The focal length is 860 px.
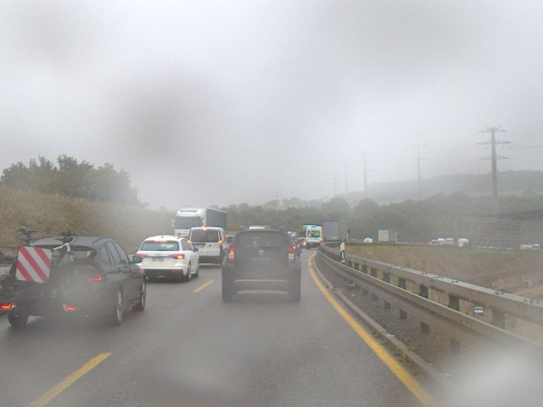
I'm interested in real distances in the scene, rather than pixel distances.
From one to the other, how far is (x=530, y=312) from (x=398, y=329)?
5.18m

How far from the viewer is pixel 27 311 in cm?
1241

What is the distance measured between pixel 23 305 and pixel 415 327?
19.3 feet

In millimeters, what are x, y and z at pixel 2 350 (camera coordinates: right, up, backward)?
(-3874, -2020, -12248)

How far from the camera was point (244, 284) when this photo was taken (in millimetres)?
18676

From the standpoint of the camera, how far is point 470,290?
31.4 feet

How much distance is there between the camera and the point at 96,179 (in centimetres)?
1297

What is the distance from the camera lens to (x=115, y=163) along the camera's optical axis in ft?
42.3

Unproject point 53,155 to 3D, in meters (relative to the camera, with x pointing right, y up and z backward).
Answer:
(-3.19, 0.67, -12.56)

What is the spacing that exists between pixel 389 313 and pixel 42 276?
20.9 feet

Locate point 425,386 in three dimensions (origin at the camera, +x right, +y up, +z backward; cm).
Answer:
(155, -176, -859)

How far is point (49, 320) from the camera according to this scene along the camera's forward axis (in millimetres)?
12438

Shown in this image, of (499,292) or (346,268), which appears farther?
(346,268)

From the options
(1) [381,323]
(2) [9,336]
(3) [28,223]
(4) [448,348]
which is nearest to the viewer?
(4) [448,348]

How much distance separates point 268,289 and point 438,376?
1045cm

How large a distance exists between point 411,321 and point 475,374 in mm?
5266

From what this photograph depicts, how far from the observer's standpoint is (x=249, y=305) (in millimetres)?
18520

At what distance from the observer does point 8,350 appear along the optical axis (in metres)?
12.3

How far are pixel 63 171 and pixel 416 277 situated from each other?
5482 millimetres

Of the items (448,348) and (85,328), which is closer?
(448,348)

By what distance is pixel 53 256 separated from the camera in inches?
497

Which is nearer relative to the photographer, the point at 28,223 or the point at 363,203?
the point at 363,203

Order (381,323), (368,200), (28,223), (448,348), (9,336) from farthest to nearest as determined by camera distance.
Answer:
(28,223)
(368,200)
(381,323)
(9,336)
(448,348)
